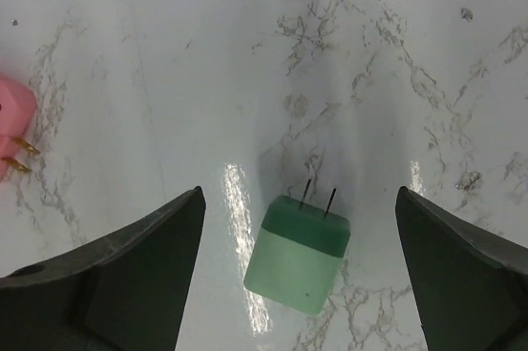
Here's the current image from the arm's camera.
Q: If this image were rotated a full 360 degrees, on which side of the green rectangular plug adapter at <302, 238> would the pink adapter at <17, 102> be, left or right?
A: left
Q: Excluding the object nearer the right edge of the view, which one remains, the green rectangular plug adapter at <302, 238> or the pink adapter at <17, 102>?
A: the pink adapter
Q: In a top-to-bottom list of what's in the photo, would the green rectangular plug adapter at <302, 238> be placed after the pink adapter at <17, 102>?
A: yes
